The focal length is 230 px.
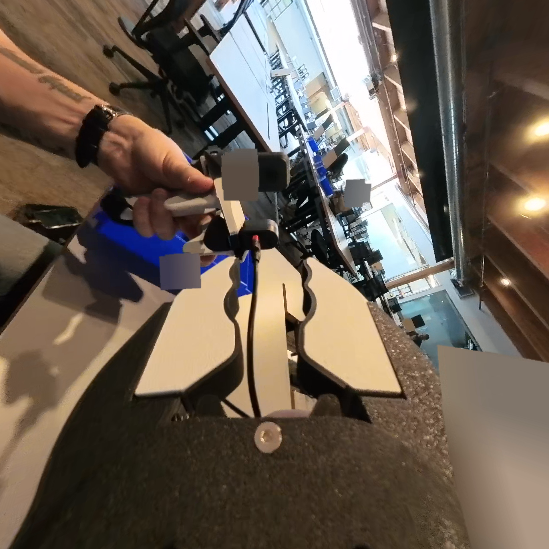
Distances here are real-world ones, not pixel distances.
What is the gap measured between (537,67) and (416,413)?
4.193 meters

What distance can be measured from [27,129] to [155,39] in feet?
6.555

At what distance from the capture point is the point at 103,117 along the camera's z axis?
230 mm

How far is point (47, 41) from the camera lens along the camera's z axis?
1.339 meters

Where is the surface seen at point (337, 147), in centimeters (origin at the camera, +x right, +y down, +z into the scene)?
(94.0, -189.5, 343.5)

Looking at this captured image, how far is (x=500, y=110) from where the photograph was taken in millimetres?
3169

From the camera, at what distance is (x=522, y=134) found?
3104 millimetres

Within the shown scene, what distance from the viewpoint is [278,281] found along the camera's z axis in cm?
85.5

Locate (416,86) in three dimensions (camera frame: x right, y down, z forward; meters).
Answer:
(2.195, -2.897, 3.555)

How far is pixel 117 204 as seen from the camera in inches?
8.99

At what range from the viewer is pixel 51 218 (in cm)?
97.9

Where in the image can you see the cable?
[252, 326]

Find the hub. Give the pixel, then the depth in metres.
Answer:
(260,234), 0.184 metres

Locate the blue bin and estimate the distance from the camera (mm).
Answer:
[124,237], 367 mm

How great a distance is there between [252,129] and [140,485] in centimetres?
185.6

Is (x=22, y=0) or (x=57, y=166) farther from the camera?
(x=22, y=0)

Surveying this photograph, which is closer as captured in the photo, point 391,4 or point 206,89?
point 206,89

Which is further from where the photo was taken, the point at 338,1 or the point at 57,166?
the point at 338,1

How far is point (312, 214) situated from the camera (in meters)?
3.608

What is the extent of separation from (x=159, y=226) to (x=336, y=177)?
4160 mm
